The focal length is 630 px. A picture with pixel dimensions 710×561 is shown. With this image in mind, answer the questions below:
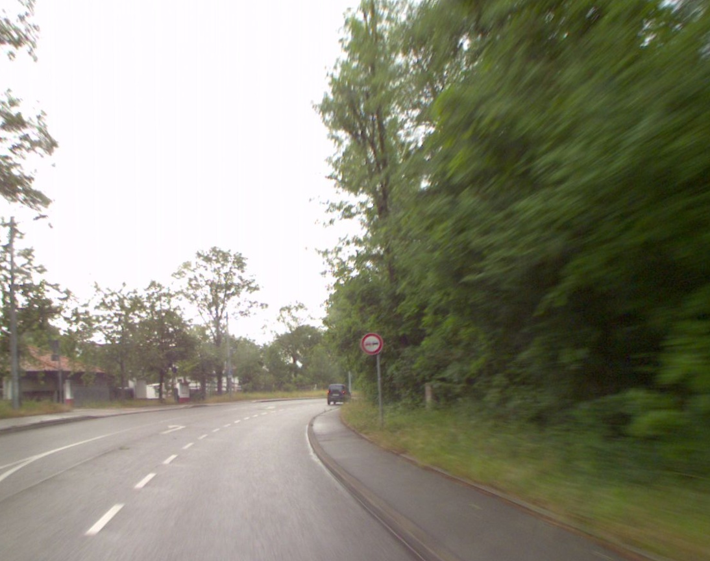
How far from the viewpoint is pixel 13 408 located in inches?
954

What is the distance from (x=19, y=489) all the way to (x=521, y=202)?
756 centimetres

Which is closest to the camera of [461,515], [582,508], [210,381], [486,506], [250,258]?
[582,508]

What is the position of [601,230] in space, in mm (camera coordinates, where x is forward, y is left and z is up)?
(8404, -2720, 494)

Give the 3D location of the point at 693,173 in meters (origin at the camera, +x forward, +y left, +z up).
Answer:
(6.22, -2.66, 0.80)

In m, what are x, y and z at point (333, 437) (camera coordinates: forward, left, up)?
(17.15, 0.68, -4.25)

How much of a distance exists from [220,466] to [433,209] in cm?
646

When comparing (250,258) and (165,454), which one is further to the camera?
(250,258)

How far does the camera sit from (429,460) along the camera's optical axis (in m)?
10.4

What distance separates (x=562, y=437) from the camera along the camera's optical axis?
9.88 metres

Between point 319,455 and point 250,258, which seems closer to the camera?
point 319,455

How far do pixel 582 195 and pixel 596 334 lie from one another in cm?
308

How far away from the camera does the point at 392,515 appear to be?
6802 mm

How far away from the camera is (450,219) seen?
782 centimetres

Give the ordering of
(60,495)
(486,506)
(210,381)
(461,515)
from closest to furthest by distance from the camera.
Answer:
1. (461,515)
2. (486,506)
3. (60,495)
4. (210,381)

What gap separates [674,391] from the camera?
754cm

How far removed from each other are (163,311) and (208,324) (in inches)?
662

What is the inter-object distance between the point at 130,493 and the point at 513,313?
641 centimetres

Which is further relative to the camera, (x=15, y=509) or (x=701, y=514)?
(x=15, y=509)

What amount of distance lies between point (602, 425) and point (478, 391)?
4.60 m

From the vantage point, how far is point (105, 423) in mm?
21761

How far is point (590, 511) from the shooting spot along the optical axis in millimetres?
5531

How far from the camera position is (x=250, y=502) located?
310 inches
